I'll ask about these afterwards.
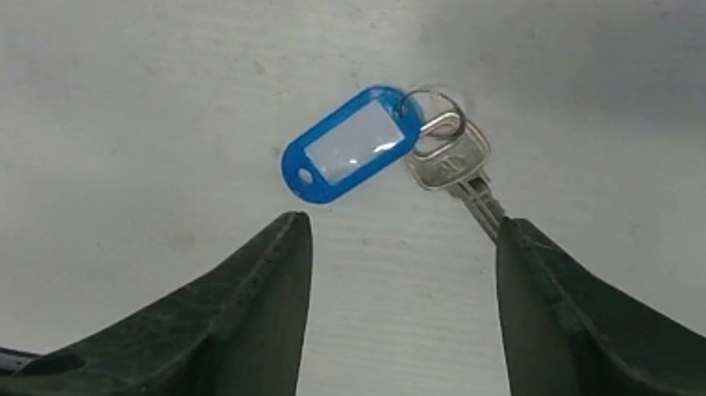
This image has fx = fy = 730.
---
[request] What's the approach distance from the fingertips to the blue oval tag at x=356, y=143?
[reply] 6cm
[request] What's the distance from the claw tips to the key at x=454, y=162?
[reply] 7cm
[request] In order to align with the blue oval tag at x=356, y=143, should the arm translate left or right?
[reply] Left
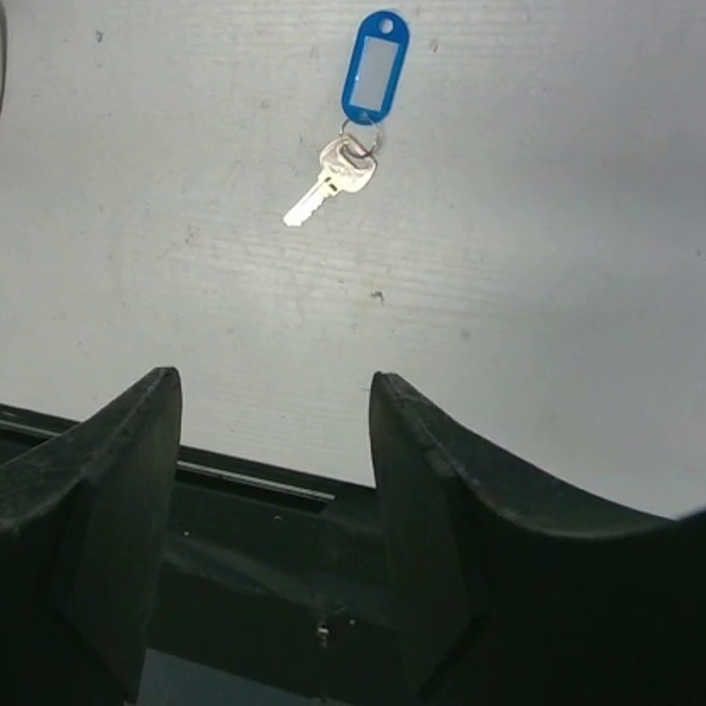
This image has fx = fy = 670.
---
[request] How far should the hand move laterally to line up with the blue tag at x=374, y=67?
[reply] 4cm right
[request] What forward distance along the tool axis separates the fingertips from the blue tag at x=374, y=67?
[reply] 18cm
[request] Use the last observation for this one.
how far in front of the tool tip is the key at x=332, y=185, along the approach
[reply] 16cm
